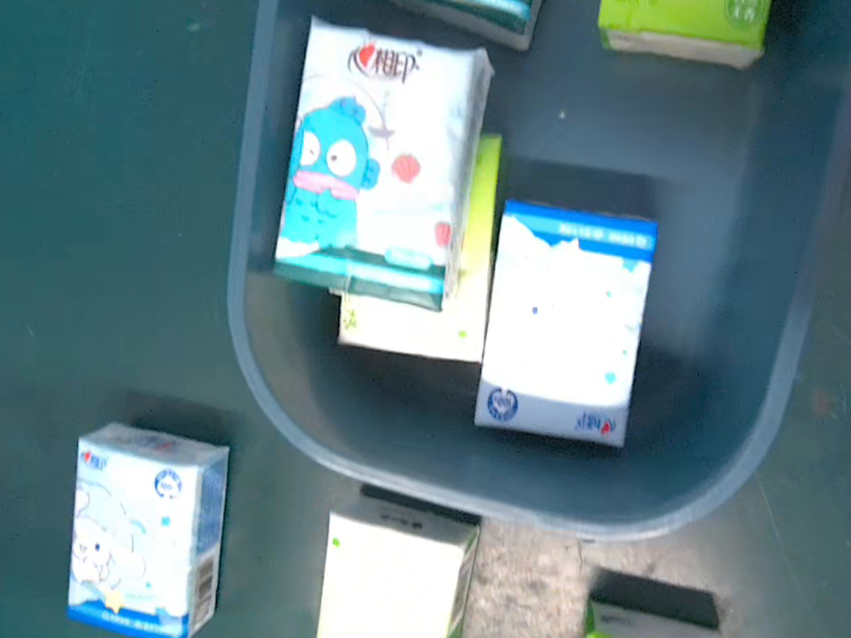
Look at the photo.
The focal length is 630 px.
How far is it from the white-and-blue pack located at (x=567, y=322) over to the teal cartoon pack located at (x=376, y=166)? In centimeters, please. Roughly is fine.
8 cm

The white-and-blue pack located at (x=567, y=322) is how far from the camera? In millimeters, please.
218 mm

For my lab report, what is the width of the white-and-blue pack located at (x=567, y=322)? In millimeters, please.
53 mm

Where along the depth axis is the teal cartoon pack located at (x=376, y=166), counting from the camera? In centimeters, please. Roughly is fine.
19 cm

